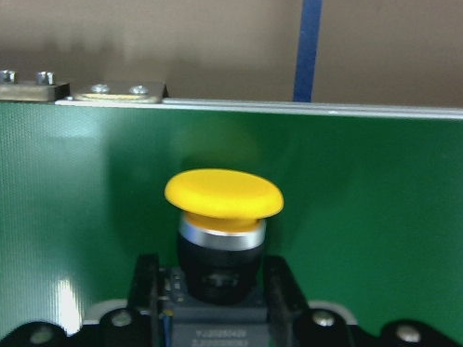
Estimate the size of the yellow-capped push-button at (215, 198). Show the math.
True size ≈ 4.1 cm
Edges: (165, 195), (283, 204)
Size in pixels = √((283 − 165)² + (204 − 195)²) = 118 px
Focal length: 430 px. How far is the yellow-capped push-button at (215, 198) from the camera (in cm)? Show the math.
Depth = focal length × true size ÷ size in pixels = 430 × 4.1 ÷ 118 = 14.9 cm
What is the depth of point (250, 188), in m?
0.150
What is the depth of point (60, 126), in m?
0.163
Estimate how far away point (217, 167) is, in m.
0.166
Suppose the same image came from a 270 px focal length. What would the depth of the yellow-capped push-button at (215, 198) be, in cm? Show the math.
Depth = focal length × true size ÷ size in pixels = 270 × 4.1 ÷ 118 = 9.4 cm
